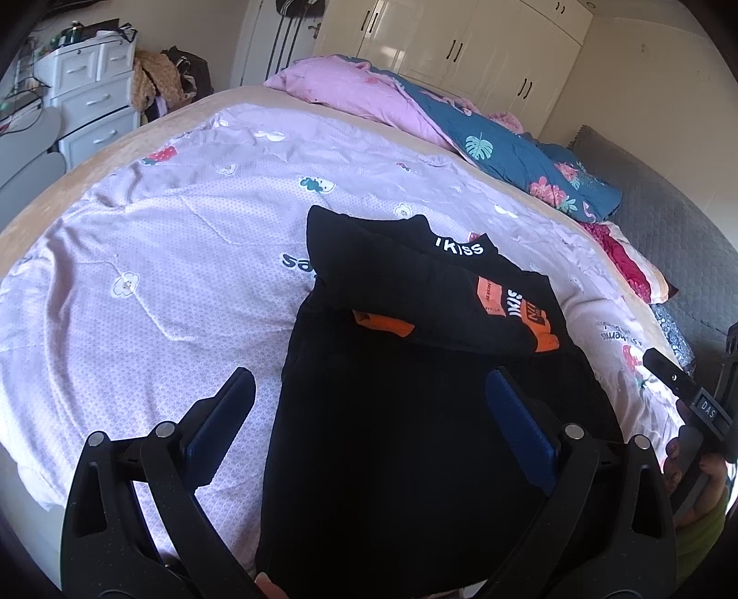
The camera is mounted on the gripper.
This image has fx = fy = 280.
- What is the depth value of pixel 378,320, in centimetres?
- Depth: 25.0 cm.
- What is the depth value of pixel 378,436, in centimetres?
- Depth: 18.1 cm.
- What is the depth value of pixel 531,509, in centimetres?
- Depth: 15.9 cm.
